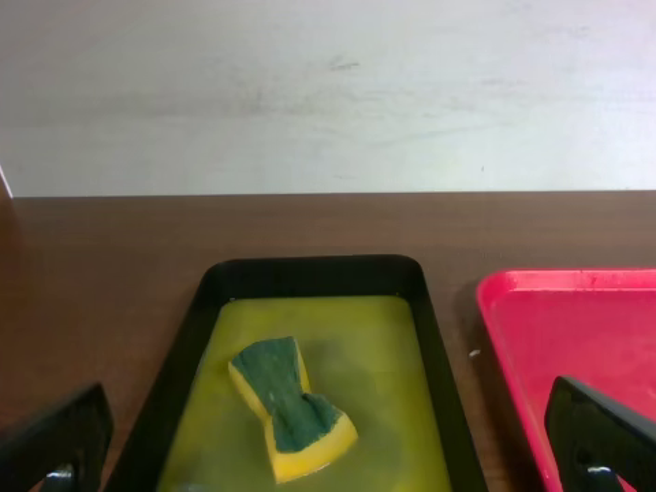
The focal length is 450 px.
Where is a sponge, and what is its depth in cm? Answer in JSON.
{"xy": [310, 435], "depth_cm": 25.3}
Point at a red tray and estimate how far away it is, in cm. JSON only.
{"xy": [653, 334], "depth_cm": 34.9}
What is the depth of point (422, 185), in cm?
61.5
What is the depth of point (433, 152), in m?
0.59
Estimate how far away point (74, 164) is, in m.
0.64
